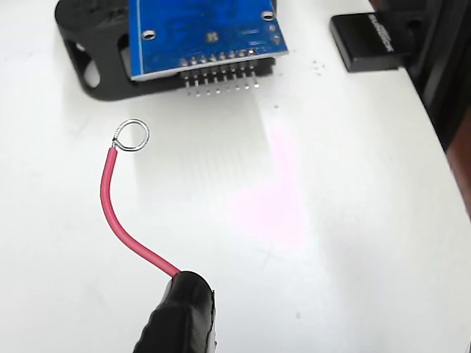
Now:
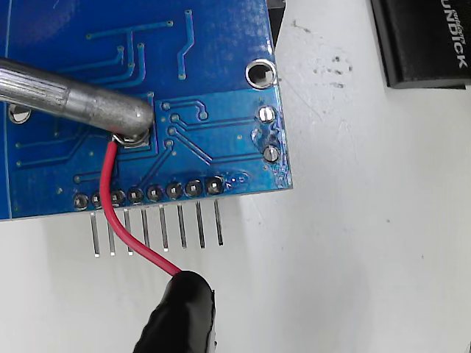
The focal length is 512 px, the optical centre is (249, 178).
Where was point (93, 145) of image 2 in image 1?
[190, 43]
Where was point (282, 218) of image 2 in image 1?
[292, 141]
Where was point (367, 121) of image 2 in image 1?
[337, 89]
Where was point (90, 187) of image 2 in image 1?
[189, 57]
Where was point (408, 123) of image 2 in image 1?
[363, 88]
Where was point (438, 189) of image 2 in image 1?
[391, 121]
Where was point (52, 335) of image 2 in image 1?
[134, 228]
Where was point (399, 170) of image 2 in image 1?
[362, 112]
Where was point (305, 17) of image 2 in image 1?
[293, 43]
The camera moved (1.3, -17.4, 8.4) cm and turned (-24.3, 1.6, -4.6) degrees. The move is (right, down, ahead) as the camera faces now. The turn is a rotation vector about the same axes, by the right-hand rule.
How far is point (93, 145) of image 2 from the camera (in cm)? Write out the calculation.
In image 1: (190, 43)
Lens distortion: too large to triangulate
Depth by eye ≈ 13.2 cm
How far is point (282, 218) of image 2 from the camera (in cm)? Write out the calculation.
In image 1: (292, 141)
Lens distortion: small
With the camera's turn undone = (292, 141) rotated by (24.3, -1.6, 4.6) degrees = (295, -95)
Shift in y = -95 - 218 = -313 px
Pixels from centre = -95 - 178 = -273 px
Depth = (focal length · move down - pixels from centre · move ahead) / shift = (512 · (-17.4) - (-273) · 8.4) / (-313) = (-8908.8 - (-2293.2)) / (-313) = -6615.6 / (-313) = 21.1 cm
